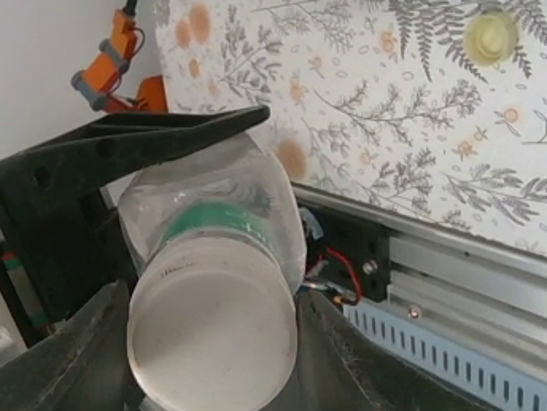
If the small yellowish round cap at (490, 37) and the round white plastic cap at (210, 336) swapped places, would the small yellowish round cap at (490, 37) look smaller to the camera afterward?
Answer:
no
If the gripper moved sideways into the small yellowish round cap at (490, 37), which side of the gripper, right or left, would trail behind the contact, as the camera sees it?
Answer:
left
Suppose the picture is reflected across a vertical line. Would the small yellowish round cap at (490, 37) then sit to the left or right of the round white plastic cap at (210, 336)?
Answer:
left
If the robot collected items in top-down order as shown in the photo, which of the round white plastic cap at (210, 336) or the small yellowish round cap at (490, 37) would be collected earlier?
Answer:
the small yellowish round cap
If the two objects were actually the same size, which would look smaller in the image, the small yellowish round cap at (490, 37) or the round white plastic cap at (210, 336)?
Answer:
the small yellowish round cap
